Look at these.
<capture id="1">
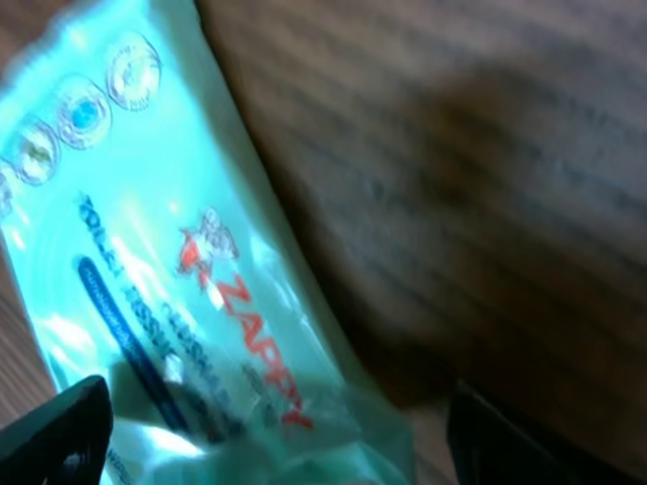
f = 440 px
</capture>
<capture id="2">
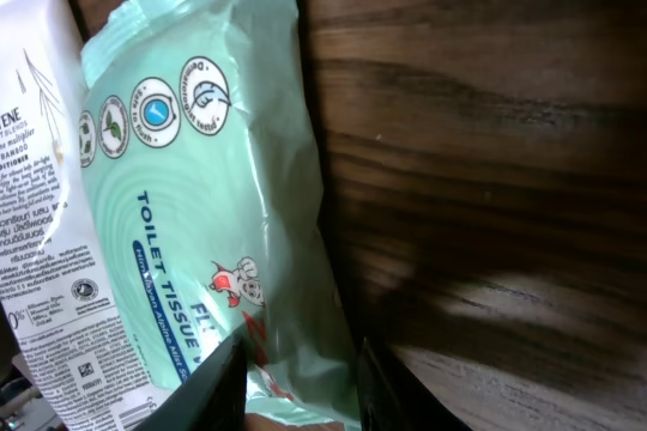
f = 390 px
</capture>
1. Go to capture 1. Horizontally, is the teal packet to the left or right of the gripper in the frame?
left
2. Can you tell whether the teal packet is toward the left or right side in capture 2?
left
